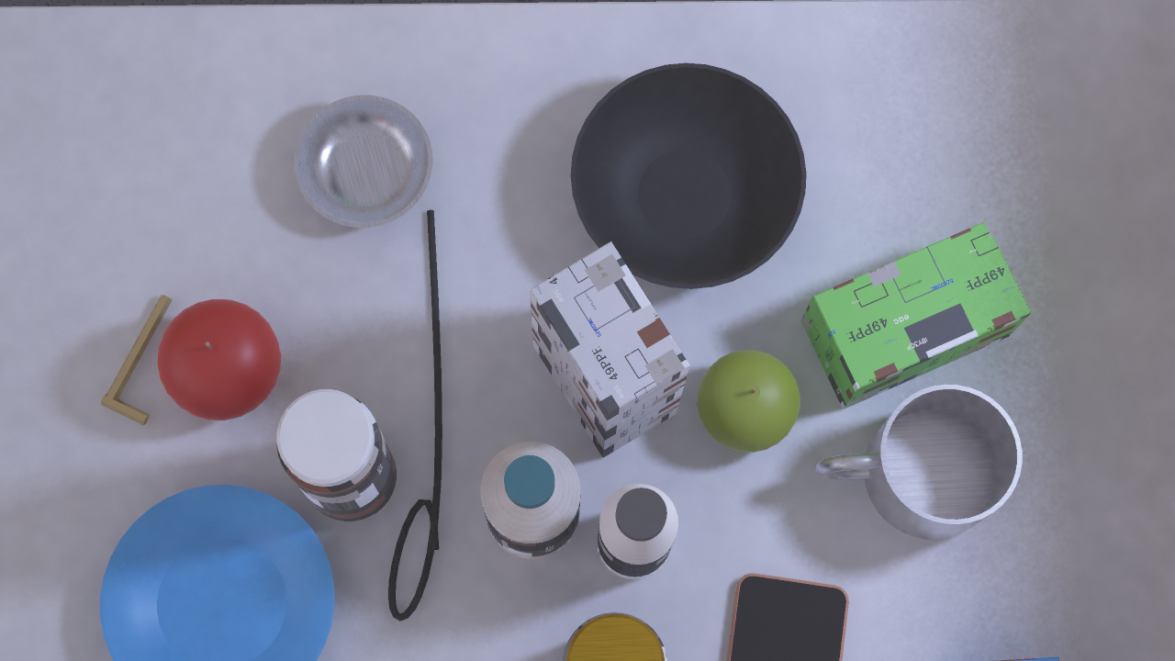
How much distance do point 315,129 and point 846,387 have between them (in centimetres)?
39.3

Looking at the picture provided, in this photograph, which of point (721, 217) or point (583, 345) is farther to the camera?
point (721, 217)

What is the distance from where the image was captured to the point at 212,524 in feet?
4.37

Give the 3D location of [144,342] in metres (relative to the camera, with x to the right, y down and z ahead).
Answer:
(-0.292, 0.008, 1.361)

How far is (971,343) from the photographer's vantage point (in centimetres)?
132.6

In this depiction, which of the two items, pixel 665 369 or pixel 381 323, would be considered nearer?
pixel 665 369

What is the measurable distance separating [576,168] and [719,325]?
14.2cm

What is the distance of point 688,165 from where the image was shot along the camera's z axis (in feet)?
4.58

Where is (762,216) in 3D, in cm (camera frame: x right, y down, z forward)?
(11.7, -7.6, 137.6)

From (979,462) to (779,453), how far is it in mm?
131

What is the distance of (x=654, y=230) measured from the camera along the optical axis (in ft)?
4.54

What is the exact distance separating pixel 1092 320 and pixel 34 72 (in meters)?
0.74

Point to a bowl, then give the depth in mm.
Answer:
[688, 175], 1394 mm

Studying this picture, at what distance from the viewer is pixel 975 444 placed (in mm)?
1355

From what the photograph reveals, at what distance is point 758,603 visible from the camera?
132.6 cm

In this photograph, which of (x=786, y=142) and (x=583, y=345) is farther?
(x=786, y=142)

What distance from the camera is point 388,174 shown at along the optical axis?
1.39 meters

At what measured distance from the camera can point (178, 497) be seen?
4.343 ft
